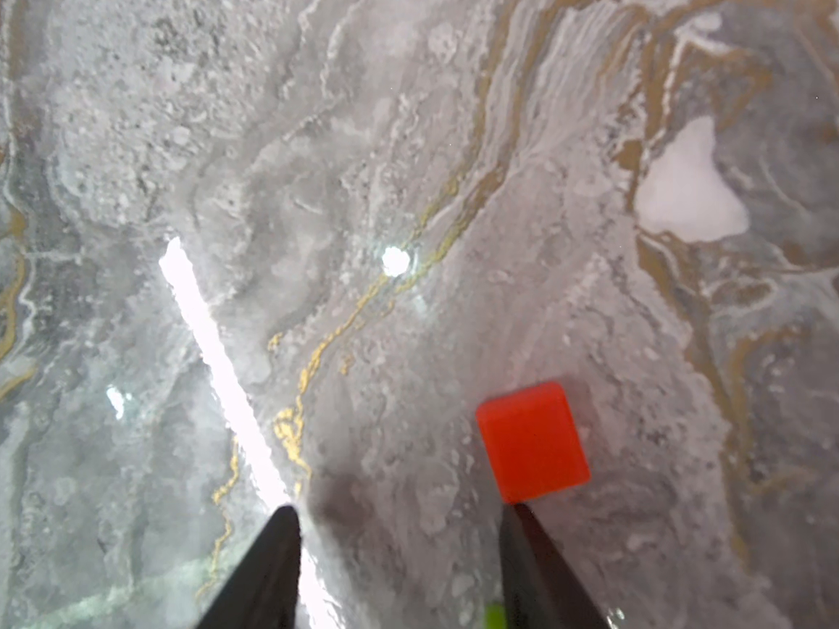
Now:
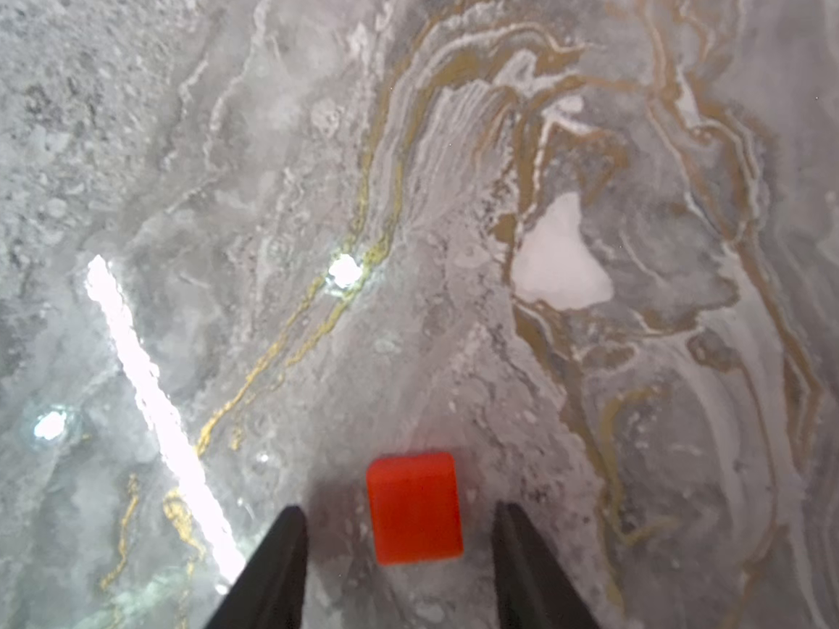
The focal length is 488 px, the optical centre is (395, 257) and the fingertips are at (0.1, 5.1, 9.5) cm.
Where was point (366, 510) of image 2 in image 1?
[473, 440]
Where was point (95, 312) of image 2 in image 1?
[213, 236]
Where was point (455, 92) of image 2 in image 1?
[580, 12]
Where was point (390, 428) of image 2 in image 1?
[500, 360]
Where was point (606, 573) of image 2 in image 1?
[730, 523]
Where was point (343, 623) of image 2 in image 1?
[446, 553]
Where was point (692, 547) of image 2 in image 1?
[830, 502]
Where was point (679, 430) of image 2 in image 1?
[820, 375]
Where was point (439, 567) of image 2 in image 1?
[548, 503]
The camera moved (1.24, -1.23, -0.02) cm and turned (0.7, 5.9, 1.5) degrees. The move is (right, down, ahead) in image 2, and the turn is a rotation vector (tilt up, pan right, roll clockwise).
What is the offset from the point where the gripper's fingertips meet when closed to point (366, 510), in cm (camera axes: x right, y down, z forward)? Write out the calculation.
Match in image 1: (473, 440)
Lens distortion: small, but non-square pixels can throw off triangulation
Estimated depth: about 9.9 cm
Right of the camera: about -0.6 cm
Down from the camera: about 4.8 cm
Offset = (right, down, depth) - fingertips = (-0.6, 4.8, 9.9) - (0.1, 5.1, 9.5) = (-0.7, -0.3, 0.4) cm
Is that point where the fingertips would close? yes
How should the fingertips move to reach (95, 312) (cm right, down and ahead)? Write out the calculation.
Match in image 1: (213, 236)
Lens distortion: small, but non-square pixels can throw off triangulation
Estimated depth: about 10.0 cm
Right of the camera = (x - centre x) * depth / focal length = (95 - 395) * 10.0 / 488 = -6.1 cm
Down from the camera = (y - centre y) * depth / focal length = (312 - 257) * 10.0 / 488 = 1.1 cm
Offset = (right, down, depth) - fingertips = (-6.1, 1.1, 10.0) - (0.1, 5.1, 9.5) = (-6.2, -4.0, 0.5) cm
Is that point where the fingertips would close? no
